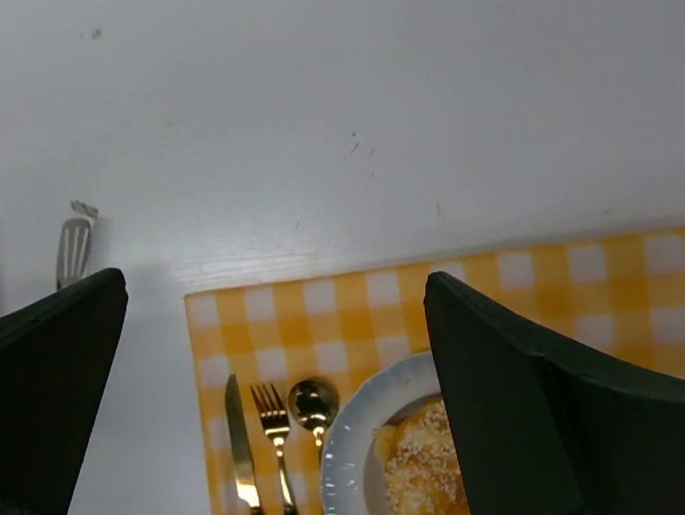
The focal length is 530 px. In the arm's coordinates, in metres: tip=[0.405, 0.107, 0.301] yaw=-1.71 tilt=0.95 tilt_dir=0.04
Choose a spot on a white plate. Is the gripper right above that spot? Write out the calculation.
White plate: pixel (356, 508)
Where the gripper would land: (372, 258)
Error right in the picture: about -0.009 m
Error up in the picture: about -0.186 m
Picture right, in the arm's axes = (cos(yaw), sin(yaw)) = (cos(-1.71), sin(-1.71)) = (-0.139, -0.990)
Picture up, in the arm's axes = (-sin(yaw), cos(yaw)) = (0.990, -0.139)
Move = error right * picture right + error up * picture up = -0.009 * (-0.139, -0.990) + (-0.186) * (0.990, -0.139) = (-0.183, 0.035) m
Goal = tip + move = (0.405, 0.107) + (-0.183, 0.035) = (0.222, 0.142) m
Length of the move = sqrt((-0.183)^2 + 0.035^2) = 0.186 m
Lined up (within 0.02 m)? 0.186 >= 0.02, so no
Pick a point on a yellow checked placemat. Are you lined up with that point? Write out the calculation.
Yellow checked placemat: pixel (629, 295)
Where the gripper would land: (372, 258)
Error right in the picture: about 0.183 m
Error up in the picture: about -0.025 m
Picture right, in the arm's axes = (cos(yaw), sin(yaw)) = (cos(-1.71), sin(-1.71)) = (-0.139, -0.990)
Picture up, in the arm's axes = (-sin(yaw), cos(yaw)) = (0.990, -0.139)
Move = error right * picture right + error up * picture up = 0.183 * (-0.139, -0.990) + (-0.025) * (0.990, -0.139) = (-0.050, -0.178) m
Goal = tip + move = (0.405, 0.107) + (-0.050, -0.178) = (0.355, -0.071) m
Length of the move = sqrt((-0.050)^2 + (-0.178)^2) = 0.185 m
Lined up (within 0.02 m)? 0.185 >= 0.02, so no
